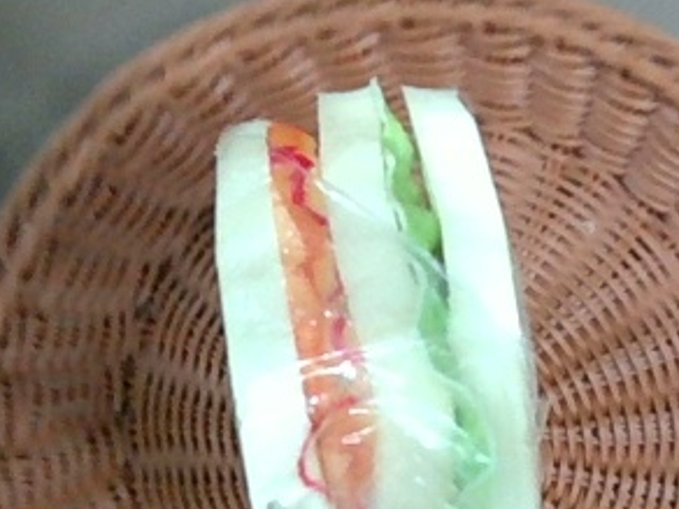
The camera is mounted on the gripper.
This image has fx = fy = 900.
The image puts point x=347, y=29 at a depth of 11 in.
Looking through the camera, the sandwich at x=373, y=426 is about 5 in away.
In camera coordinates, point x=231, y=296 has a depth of 5 in.
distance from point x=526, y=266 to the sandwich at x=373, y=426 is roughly 7 in
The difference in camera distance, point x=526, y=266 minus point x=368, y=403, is 7 in.
